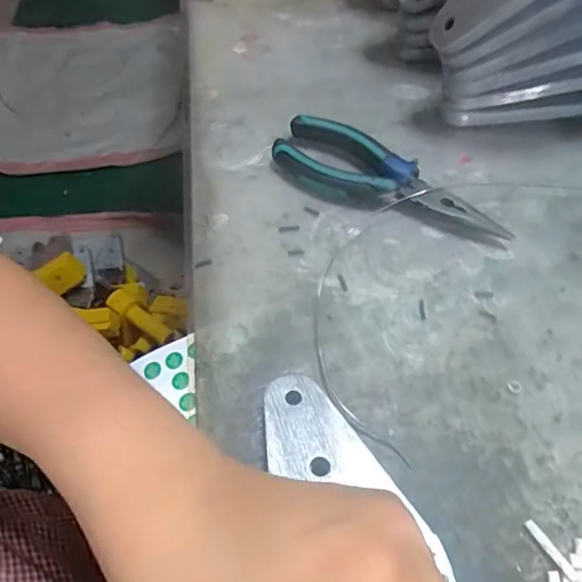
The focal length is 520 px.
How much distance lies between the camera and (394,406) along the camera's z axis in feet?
0.891

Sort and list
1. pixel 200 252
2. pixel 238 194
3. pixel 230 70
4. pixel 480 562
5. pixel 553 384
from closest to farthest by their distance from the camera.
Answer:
pixel 480 562
pixel 553 384
pixel 200 252
pixel 238 194
pixel 230 70

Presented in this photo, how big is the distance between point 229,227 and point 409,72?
0.667 ft

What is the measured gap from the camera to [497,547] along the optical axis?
0.774 ft

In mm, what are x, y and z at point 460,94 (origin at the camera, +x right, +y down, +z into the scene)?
(118, -137, 364)

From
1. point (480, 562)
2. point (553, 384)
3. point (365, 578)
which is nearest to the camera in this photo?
point (365, 578)

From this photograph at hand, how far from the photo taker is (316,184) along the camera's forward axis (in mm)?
341

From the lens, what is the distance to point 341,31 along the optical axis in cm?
44.5

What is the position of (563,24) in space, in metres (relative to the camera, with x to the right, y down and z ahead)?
(0.163, -0.160, 0.312)

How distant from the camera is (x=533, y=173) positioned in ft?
1.178

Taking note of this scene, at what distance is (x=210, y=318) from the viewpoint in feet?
0.981

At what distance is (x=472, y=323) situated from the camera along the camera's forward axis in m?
0.296

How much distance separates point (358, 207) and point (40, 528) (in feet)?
0.965

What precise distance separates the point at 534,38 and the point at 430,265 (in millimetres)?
155

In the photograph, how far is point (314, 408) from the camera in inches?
10.06

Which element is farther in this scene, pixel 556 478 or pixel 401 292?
pixel 401 292

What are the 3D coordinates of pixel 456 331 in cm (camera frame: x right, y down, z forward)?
(9.3, 2.3, 29.3)

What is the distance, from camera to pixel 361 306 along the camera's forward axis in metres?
0.302

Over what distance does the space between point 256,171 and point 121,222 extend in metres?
1.014

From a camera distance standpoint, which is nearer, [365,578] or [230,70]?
[365,578]

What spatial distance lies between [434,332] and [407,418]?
0.053 m

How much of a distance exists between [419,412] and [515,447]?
4.9cm

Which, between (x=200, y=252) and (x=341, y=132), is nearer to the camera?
(x=200, y=252)
